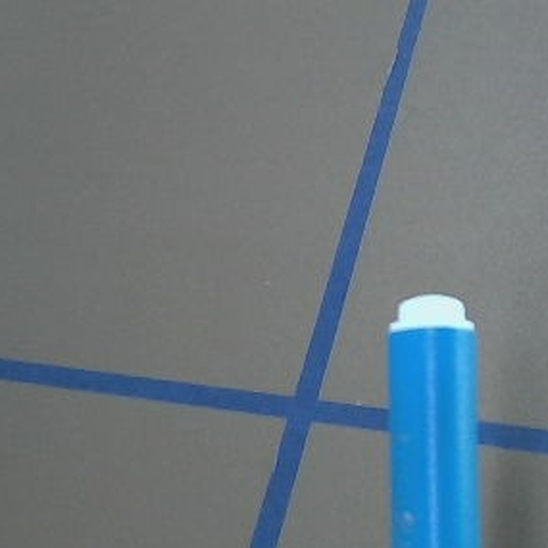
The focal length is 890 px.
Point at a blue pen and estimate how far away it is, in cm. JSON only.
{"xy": [431, 341], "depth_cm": 15.0}
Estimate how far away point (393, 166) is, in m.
0.431
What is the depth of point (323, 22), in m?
0.500
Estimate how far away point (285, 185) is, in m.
0.432
